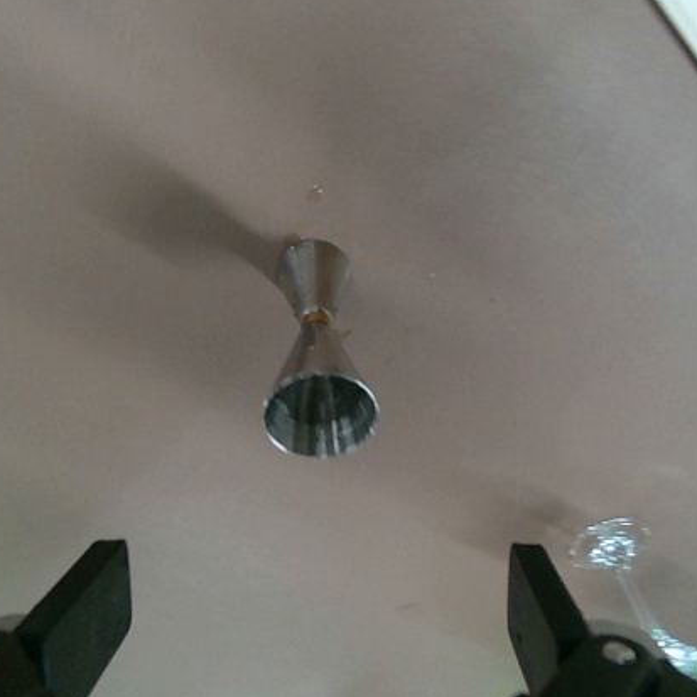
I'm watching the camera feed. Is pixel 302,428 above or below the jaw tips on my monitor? Pixel 302,428 appears above the jaw tips in the picture.
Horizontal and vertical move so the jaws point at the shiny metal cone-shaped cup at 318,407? The offset is 0.3 inches to the left and 0.8 inches up.
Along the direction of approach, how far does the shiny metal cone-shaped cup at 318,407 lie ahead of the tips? Still 4.8 inches.
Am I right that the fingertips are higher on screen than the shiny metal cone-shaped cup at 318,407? No.
